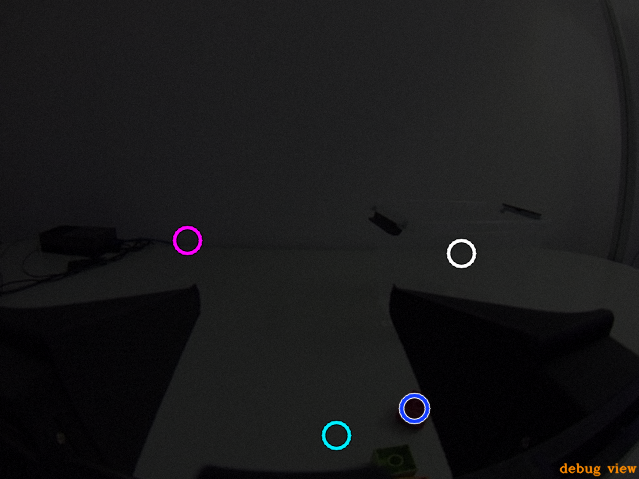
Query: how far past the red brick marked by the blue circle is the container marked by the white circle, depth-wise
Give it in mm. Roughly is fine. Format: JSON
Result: {"estimate_mm": 111}
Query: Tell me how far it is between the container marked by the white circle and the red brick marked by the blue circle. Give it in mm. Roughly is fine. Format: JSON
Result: {"estimate_mm": 207}
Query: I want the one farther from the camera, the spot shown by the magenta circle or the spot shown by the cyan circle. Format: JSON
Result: {"estimate": "spot shown by the magenta circle"}
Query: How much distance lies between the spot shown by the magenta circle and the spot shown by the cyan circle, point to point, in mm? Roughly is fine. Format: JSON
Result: {"estimate_mm": 693}
